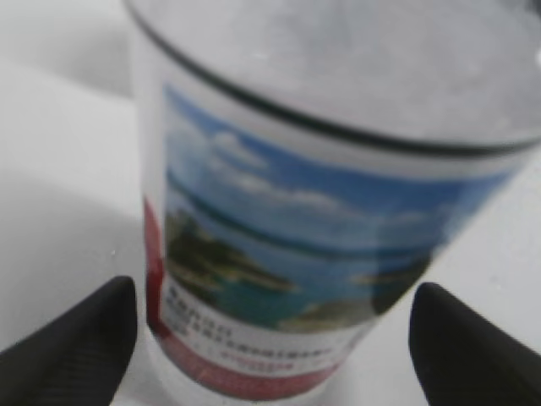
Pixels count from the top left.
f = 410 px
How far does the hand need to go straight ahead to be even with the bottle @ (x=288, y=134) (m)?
0.104 m
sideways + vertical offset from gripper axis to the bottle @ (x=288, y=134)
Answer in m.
right: 0.006 m, up: 0.027 m
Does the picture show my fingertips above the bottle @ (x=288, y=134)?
no
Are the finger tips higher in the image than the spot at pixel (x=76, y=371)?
yes
